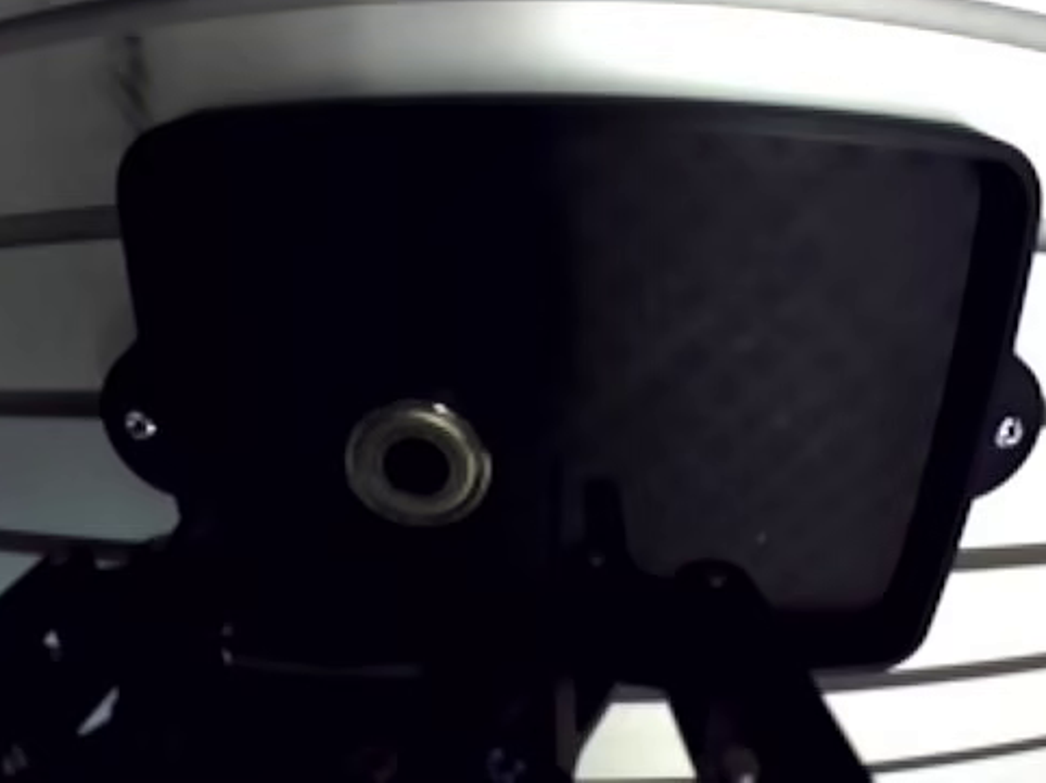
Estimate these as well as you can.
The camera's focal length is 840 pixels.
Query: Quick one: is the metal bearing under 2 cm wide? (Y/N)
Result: N.
